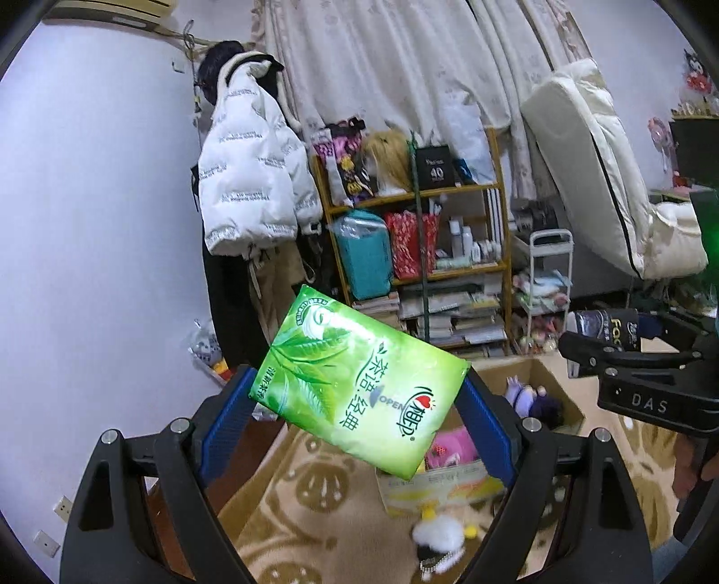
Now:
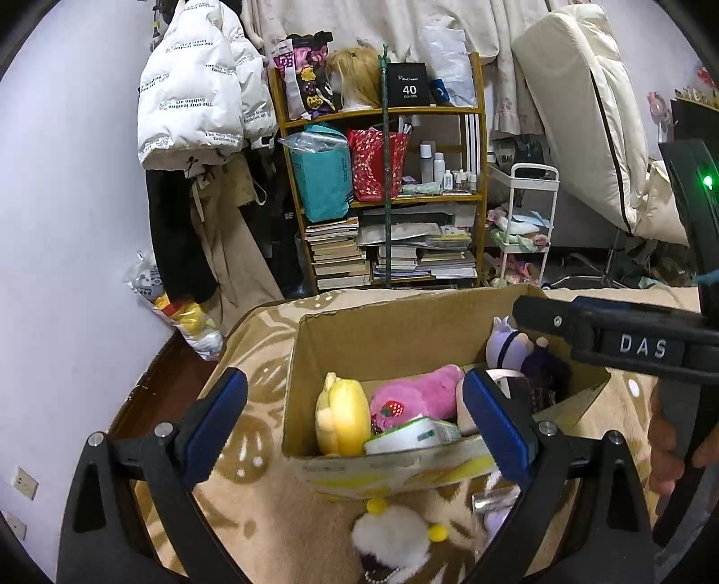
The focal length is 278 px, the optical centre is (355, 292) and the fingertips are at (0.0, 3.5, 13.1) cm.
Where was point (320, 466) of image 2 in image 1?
[385, 482]
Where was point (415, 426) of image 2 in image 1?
[453, 458]
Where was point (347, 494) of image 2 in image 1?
[408, 507]
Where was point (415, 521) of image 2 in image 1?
[455, 524]
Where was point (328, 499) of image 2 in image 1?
[393, 514]
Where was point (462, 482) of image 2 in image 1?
[487, 499]
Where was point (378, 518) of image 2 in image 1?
[430, 522]
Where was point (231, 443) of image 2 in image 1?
[314, 484]
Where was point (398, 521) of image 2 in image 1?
[444, 524]
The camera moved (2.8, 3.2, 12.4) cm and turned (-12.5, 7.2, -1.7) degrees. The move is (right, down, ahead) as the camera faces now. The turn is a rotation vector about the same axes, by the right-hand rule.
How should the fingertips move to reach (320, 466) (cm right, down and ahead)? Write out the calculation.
Match in image 1: (385, 482)
Lens distortion: too large to triangulate
Estimated depth: about 13.9 cm
Right of the camera: about -2.1 cm
Down from the camera: about 10.2 cm
From the fingertips = (right, down, depth) - fingertips = (-2.1, 10.2, 13.9) - (0.0, 3.5, 13.1) = (-2.1, 6.7, 0.8) cm
Between the fingers? no
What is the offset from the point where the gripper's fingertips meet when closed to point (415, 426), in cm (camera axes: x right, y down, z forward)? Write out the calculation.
Match in image 1: (453, 458)
Lens distortion: too large to triangulate
Estimated depth: about 16.2 cm
Right of the camera: about 3.9 cm
Down from the camera: about 8.6 cm
From the fingertips = (right, down, depth) - fingertips = (3.9, 8.6, 16.2) - (0.0, 3.5, 13.1) = (3.9, 5.1, 3.1) cm
Between the fingers? no
